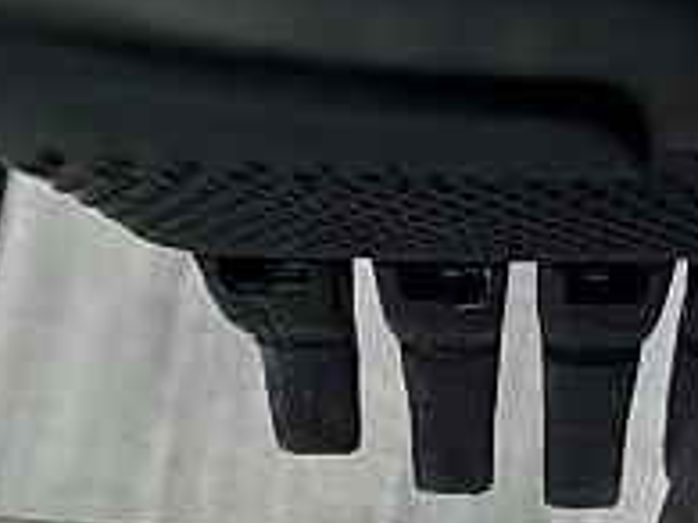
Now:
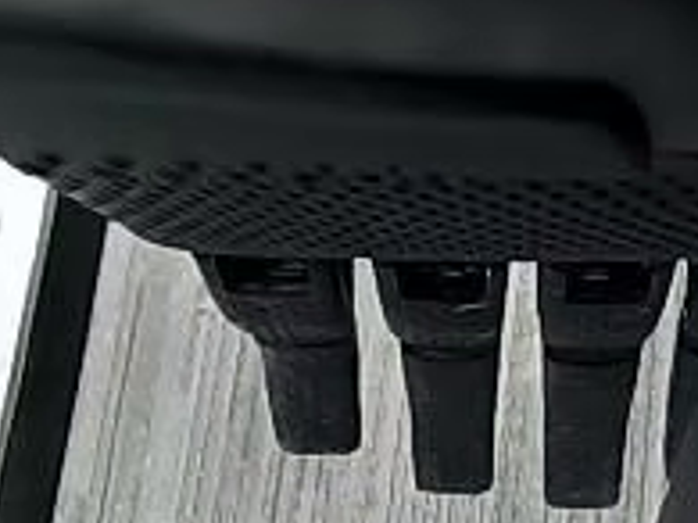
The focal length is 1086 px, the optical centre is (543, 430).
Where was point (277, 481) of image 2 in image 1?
[187, 386]
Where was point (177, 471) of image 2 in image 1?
[85, 378]
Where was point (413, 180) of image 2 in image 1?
on the gripper
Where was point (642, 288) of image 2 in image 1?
on the gripper
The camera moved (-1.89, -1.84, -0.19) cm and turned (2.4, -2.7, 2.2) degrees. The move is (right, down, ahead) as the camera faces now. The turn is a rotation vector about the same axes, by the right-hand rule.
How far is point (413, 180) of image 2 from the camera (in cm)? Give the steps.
Match in image 1: it moves with the camera, so can't triangulate
Estimated depth ≈ 8.3 cm
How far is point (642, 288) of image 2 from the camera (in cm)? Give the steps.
Match in image 1: it moves with the camera, so can't triangulate
Estimated depth ≈ 11.5 cm
